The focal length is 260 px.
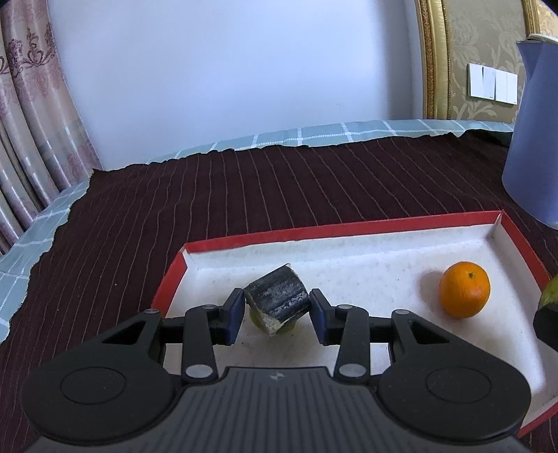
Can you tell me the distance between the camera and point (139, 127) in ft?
2.63

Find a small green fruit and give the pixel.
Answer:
(258, 322)

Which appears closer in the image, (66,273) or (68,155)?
(66,273)

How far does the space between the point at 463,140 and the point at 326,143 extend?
0.26m

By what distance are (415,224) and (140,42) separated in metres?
0.90

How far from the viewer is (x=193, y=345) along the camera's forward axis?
0.07 m

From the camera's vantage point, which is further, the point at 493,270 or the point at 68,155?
the point at 68,155

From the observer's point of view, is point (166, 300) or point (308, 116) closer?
point (166, 300)

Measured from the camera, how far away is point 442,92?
0.48m

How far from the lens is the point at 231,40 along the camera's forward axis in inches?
22.78

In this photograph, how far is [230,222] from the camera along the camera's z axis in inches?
11.90

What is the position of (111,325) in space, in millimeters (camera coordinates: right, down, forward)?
(-165, 94, 211)

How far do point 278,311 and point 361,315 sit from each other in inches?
1.91

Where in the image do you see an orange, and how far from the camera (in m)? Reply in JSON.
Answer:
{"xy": [465, 289], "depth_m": 0.143}

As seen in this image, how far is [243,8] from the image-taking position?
0.51m

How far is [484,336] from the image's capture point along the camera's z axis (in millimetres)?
138

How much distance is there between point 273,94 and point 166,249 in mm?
586

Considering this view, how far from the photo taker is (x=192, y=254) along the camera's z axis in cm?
23.1

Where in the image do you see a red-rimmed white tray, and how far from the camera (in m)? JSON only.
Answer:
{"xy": [349, 230], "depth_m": 0.211}

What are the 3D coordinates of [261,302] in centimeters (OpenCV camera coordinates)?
(-0.8, 3.7, 13.2)
